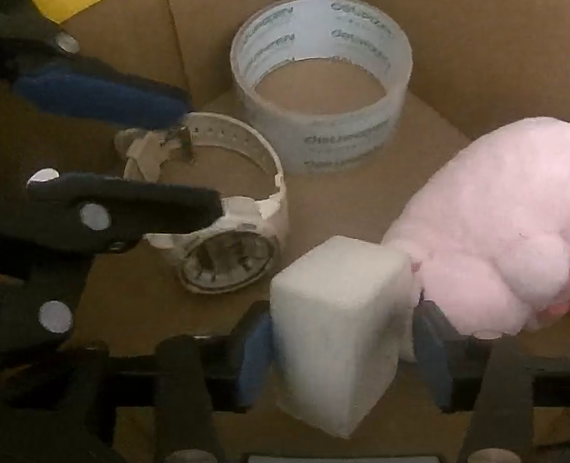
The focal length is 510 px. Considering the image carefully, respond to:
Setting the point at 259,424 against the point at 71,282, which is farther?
the point at 259,424

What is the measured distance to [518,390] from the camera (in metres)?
0.08

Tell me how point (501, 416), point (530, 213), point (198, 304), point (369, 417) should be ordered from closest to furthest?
point (501, 416) < point (530, 213) < point (369, 417) < point (198, 304)

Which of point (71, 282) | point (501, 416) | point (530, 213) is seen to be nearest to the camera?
point (501, 416)

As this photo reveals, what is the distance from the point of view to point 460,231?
0.17 meters

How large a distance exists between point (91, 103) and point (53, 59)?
17 millimetres

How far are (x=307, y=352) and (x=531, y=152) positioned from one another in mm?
102

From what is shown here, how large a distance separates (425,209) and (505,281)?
3.9 centimetres

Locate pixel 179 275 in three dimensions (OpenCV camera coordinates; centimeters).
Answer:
(-4.4, 1.8, 21.2)

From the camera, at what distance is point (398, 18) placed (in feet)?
0.74

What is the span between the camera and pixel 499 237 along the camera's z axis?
0.16m

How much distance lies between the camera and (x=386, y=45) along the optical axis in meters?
0.24

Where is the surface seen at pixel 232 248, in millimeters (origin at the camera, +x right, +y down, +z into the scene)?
(-21, 7, 203)

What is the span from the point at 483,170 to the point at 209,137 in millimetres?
133

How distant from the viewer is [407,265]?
0.464ft

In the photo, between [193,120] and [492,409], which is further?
[193,120]

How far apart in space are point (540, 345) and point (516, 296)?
0.06 metres

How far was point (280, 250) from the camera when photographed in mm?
211

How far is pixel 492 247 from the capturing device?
162 mm

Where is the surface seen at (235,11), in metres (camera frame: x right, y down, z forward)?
(-0.025, -0.101, 0.224)

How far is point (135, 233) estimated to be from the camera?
0.422 feet

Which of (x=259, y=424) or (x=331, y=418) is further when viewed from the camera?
(x=259, y=424)

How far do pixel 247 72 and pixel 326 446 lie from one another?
0.17m
